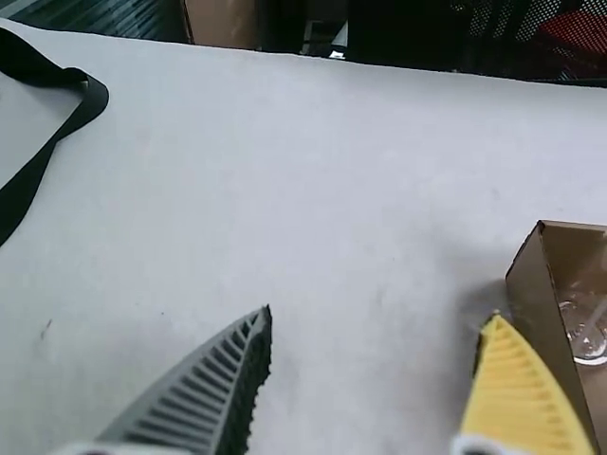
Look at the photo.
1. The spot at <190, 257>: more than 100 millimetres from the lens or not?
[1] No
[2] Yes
2
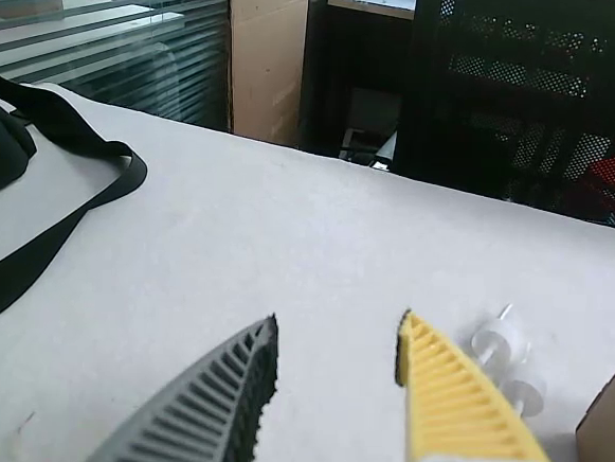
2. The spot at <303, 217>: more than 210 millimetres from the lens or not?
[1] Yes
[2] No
1
